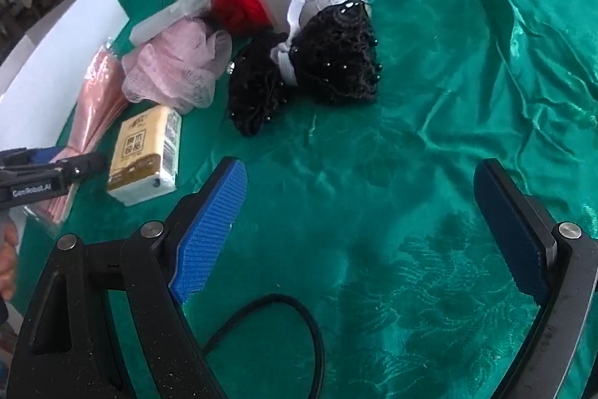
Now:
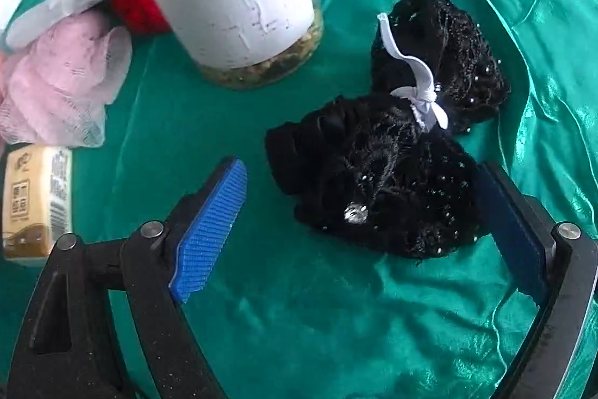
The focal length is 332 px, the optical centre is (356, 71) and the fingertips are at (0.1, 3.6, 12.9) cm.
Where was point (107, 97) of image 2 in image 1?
[216, 71]
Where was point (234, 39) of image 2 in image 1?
[312, 8]
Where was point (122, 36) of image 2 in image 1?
[225, 35]
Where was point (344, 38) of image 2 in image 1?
[386, 14]
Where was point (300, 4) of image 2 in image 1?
out of view
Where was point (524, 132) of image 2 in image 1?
[517, 42]
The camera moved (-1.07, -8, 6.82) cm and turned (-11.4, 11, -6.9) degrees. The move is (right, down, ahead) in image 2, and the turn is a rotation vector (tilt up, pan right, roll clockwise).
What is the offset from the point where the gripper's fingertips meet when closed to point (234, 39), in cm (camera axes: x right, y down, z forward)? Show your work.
In image 1: (312, 8)
Lens distortion: small
Corrected for the turn = (312, 8) rotated by (11.4, -11, 6.9) degrees = (253, -78)
Disparity in y = -78 − 39 = -117 px
Pixels from centre = -78 − 71 = -149 px
Depth = (focal length × move down − pixels from centre × move ahead) ÷ disparity = (332 × (-8) − (-149) × 6.82) ÷ (-117) = (-2656 − (-1016.18)) ÷ (-117) = -1639.82 ÷ (-117) = 14.0 cm
Right of the camera ≈ -5.4 cm
Down from the camera ≈ -1.4 cm
Offset = (right, down, depth) − fingertips = (-5.4, -1.4, 14.0) − (0.1, 3.6, 12.9) = (-5.5, -5.0, 1.1) cm
Between the fingers? no
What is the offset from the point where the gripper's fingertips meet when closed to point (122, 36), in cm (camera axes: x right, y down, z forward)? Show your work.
In image 1: (225, 35)
Lens distortion: large, but it has little effect on this depth
Corrected for the turn = (225, 35) rotated by (11.4, -11, 6.9) degrees = (146, -65)
Disparity in y = -65 − 36 = -101 px
Pixels from centre = -65 − 71 = -136 px
Depth = (focal length × move down − pixels from centre × move ahead) ÷ disparity = (332 × (-8) − (-136) × 6.82) ÷ (-101) = (-2656 − (-927.52)) ÷ (-101) = -1728.48 ÷ (-101) = 17.1 cm
Right of the camera ≈ -14.8 cm
Down from the camera ≈ -2.3 cm
Offset = (right, down, depth) − fingertips = (-14.8, -2.3, 17.1) − (0.1, 3.6, 12.9) = (-14.9, -5.9, 4.2) cm
Between the fingers? no
